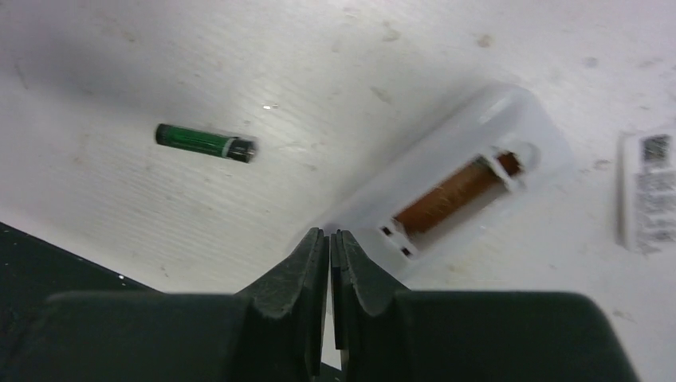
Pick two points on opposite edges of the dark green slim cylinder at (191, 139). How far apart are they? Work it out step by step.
Physical size ≈ 4.4 cm
Endpoints: (156, 132), (255, 152)
Apparent size = √((255 − 156)² + (152 − 132)²) = 101 px
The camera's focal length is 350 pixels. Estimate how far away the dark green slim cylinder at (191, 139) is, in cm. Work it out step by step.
Distance = focal length × physical size / apparent size = 350 × 4.4 / 101 = 15.2 cm
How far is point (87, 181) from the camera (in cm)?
17.4
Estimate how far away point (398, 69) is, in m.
0.142
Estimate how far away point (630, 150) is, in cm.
14.7
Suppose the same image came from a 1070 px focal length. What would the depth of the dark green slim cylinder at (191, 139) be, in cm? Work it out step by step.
Distance = focal length × physical size / apparent size = 1070 × 4.4 / 101 = 46.6 cm
